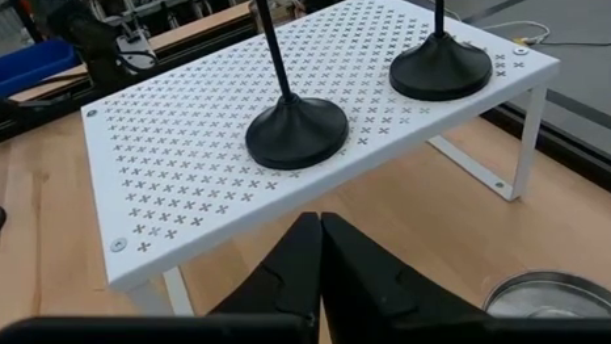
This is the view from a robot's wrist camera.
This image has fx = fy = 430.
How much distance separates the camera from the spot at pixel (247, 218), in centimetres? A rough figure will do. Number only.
24
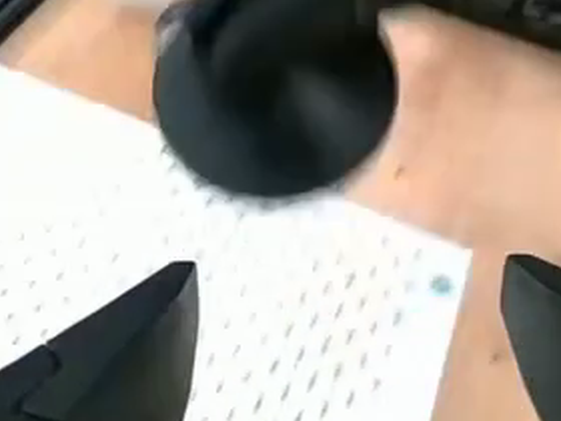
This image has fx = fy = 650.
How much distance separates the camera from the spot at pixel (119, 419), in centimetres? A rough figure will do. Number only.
7
